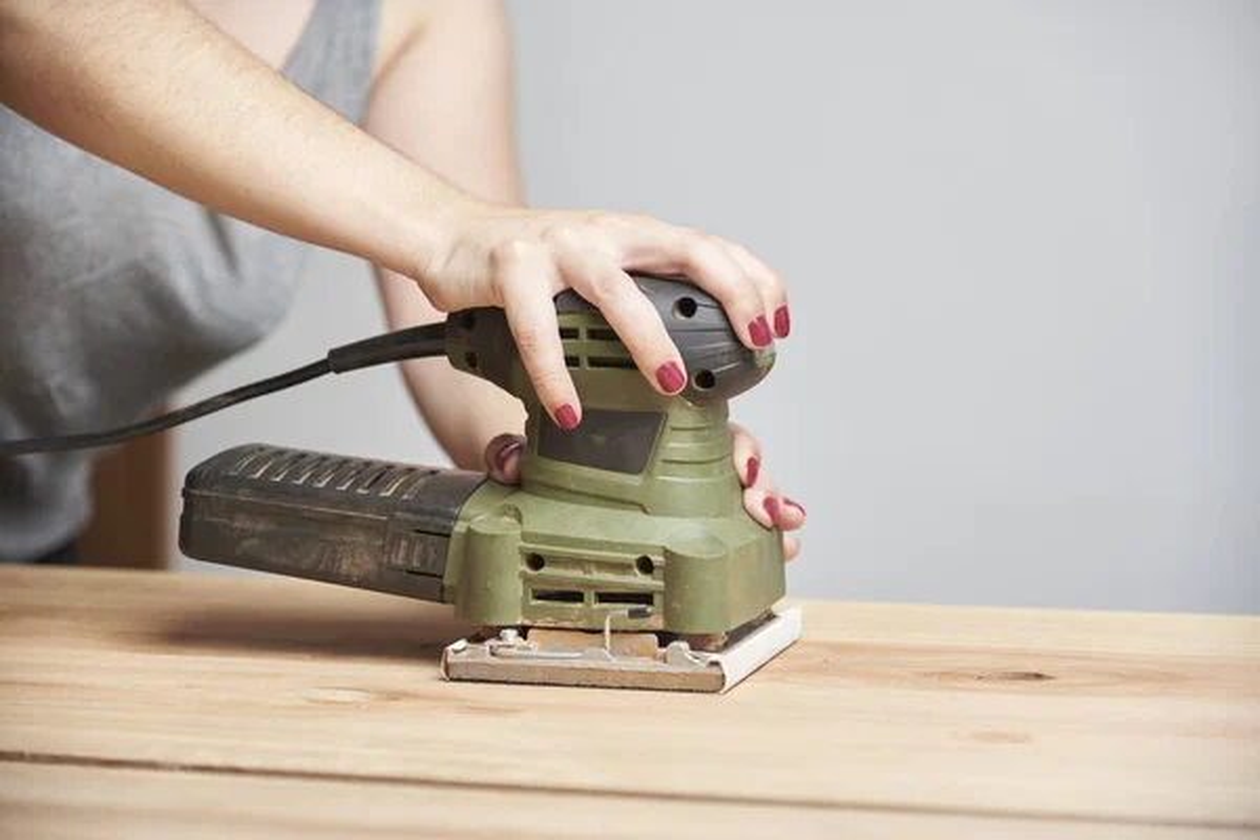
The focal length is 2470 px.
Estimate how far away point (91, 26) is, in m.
0.882
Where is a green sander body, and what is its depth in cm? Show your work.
Position in the image: (542, 532)
Endpoints: (181, 523), (778, 532)
Size in the image = sqrt((778 - 181)**2 + (532 - 523)**2) = 597 px
Physical size ~ 21.5 cm
Depth = focal length * physical size / size in the image = 2470 * 21.5 / 597 = 89.0 cm
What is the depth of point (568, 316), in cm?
87.3
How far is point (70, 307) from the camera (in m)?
1.159
